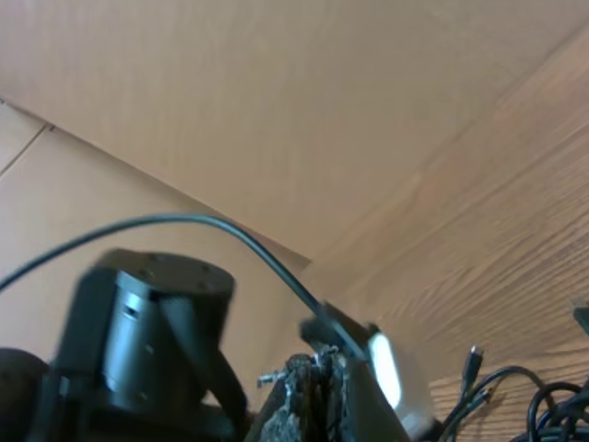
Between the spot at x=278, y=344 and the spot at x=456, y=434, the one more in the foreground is the spot at x=456, y=434.
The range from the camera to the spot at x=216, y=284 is 0.243 m.
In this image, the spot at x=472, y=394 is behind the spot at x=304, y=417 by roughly 0.355 m.
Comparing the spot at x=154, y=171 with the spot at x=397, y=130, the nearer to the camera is the spot at x=397, y=130.
